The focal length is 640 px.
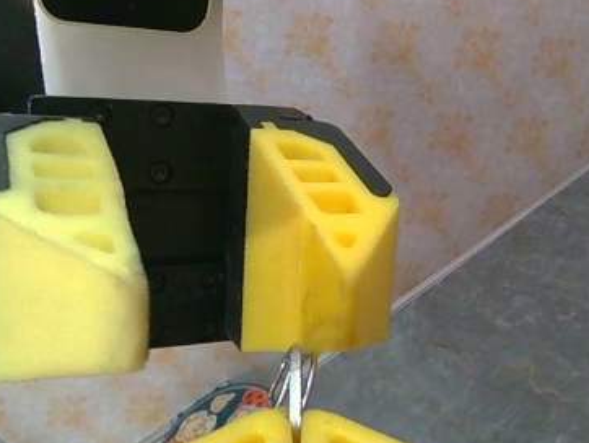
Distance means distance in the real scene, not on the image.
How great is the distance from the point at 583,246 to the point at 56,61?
1.808 ft

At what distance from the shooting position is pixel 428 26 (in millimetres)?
672

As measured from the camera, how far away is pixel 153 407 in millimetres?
800

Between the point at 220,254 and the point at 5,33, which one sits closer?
the point at 220,254

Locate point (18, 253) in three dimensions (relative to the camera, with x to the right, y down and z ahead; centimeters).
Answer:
(-4.4, 0.5, 10.2)

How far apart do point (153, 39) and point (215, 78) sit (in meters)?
0.021

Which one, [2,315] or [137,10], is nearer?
[2,315]

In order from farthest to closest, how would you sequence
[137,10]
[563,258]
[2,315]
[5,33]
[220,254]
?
[563,258], [5,33], [220,254], [137,10], [2,315]

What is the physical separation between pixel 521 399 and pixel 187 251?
1.370 ft

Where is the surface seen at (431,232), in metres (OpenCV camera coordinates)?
(0.166, 0.012, 0.767)

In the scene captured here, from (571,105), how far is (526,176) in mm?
97

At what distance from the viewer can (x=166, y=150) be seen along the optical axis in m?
0.168

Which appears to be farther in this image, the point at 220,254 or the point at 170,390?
the point at 170,390

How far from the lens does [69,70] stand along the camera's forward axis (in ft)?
0.532

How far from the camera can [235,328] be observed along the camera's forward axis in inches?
6.78

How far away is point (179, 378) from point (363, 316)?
2.347 ft

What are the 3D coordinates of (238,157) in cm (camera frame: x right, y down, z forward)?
(-1.5, -1.7, 16.8)

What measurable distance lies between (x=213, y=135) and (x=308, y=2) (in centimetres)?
51.4

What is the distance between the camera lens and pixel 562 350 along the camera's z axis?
1.707 feet

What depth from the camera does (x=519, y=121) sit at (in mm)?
729

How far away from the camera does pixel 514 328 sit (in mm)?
573

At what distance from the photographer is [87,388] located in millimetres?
775

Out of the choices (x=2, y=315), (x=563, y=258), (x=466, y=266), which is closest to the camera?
(x=2, y=315)
